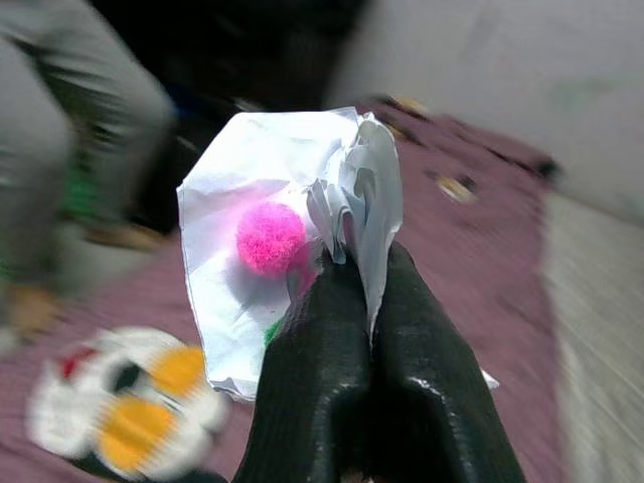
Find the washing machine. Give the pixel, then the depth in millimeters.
This image doesn't seem to have a washing machine in it.
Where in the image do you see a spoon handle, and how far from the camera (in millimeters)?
I don't see any spoon handle in this image.
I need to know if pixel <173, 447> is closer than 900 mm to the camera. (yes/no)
yes
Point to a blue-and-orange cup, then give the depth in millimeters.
The camera can't see the blue-and-orange cup from here.
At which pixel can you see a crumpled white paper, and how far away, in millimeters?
<223, 161>, 120 mm
